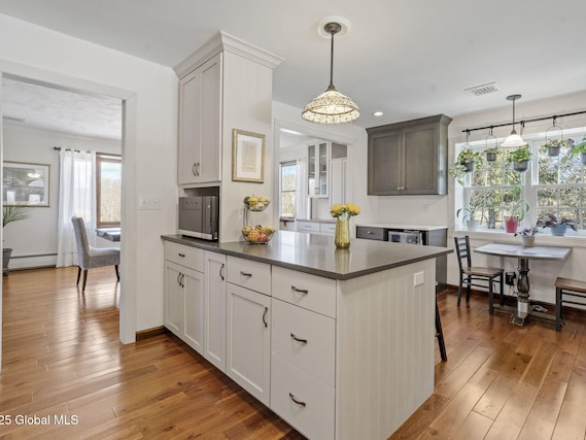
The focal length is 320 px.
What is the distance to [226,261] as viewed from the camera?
2.11 metres

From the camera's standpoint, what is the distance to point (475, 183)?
4408mm

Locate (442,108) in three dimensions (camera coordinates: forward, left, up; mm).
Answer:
(4069, -1954, 1453)

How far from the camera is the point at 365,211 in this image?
520cm

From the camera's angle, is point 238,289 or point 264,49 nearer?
point 238,289

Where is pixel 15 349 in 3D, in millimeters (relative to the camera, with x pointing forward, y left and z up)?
(2648, 2253, -1057)

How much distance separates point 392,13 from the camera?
2.09 metres

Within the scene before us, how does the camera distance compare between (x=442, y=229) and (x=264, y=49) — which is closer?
(x=264, y=49)

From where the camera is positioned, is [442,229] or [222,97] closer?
[222,97]

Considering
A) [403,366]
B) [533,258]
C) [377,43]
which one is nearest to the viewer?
[403,366]

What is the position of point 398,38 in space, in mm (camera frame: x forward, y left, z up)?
(2399, -808, 1390)

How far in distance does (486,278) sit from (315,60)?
3448 mm

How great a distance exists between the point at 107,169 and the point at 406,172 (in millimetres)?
5799

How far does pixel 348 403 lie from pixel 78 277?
4.65 m

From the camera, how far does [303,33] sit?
7.71 feet

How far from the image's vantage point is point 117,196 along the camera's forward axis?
6.66m

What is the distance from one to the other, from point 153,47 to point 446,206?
4.07m

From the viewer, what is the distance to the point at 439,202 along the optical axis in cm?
462

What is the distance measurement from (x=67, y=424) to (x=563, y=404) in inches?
115

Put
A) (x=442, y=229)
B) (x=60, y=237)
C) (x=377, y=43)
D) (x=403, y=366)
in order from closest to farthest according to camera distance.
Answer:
(x=403, y=366) < (x=377, y=43) < (x=442, y=229) < (x=60, y=237)

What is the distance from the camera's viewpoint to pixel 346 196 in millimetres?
5166

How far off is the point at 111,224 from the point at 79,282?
6.86 ft

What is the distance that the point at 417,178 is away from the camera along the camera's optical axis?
15.0ft
